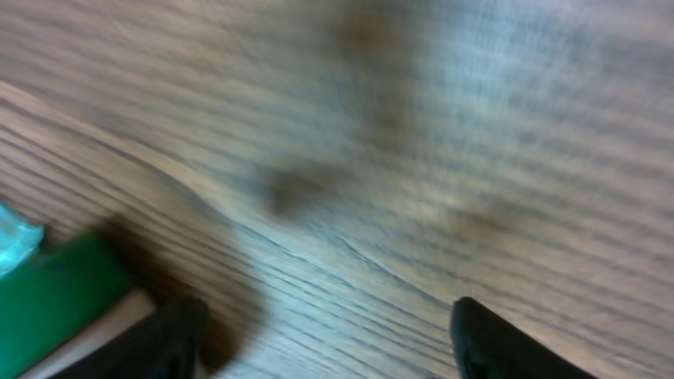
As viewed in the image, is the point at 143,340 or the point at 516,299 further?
the point at 516,299

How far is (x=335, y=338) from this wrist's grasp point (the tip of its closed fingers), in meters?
0.049

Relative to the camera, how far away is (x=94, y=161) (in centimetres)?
12.6

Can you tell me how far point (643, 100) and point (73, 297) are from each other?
189 millimetres

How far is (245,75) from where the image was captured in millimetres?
109

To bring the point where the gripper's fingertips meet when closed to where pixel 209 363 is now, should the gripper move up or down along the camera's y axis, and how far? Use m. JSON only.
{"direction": "down", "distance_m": 0.043}

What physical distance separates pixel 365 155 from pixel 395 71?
0.027m

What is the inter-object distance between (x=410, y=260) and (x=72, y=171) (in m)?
0.131

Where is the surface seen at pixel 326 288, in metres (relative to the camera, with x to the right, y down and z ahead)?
(-0.003, 0.039, 0.130)

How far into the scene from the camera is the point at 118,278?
13.1 centimetres

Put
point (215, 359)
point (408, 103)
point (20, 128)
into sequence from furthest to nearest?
point (215, 359), point (20, 128), point (408, 103)

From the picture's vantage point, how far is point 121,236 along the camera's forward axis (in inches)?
5.32

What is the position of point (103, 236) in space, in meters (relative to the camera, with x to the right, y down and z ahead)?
(-0.093, 0.020, 0.136)

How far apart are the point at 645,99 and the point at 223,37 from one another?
12.6 centimetres

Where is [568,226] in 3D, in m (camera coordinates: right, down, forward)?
(0.077, 0.013, 0.111)

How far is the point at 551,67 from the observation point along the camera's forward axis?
98 millimetres

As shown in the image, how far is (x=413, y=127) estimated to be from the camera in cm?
10.8

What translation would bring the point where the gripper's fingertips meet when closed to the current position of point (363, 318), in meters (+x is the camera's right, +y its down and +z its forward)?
(0.012, 0.016, 0.037)

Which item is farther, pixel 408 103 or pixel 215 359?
pixel 215 359

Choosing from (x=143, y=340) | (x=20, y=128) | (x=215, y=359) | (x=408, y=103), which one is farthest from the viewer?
(x=215, y=359)

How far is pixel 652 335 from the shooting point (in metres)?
0.118

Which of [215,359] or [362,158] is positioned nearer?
[362,158]

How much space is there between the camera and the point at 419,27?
99 mm

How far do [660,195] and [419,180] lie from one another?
7.3 cm

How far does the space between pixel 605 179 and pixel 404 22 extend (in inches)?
3.08

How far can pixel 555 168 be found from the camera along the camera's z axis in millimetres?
106

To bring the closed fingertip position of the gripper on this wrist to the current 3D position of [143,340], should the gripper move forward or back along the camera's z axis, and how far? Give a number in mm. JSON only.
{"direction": "back", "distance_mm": 30}
